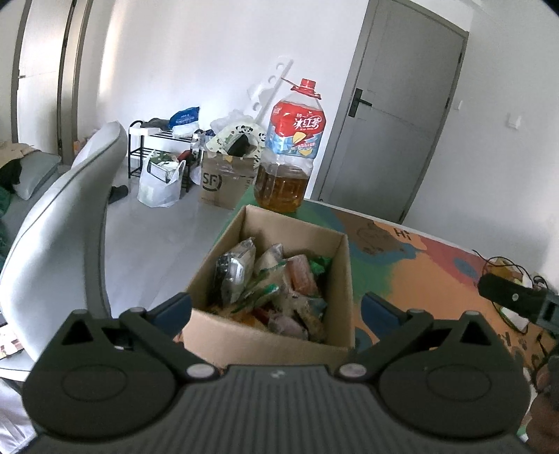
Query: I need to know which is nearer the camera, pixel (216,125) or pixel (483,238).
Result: Pixel (483,238)
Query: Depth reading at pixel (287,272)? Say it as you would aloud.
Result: Thirty-four centimetres
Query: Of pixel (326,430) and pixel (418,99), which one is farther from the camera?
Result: Pixel (418,99)
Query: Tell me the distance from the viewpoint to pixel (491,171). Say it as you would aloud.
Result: One hundred eight centimetres
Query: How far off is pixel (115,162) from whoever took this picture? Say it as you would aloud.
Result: Thirty-four centimetres
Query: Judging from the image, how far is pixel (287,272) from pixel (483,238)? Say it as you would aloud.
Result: One hundred thirty-six centimetres
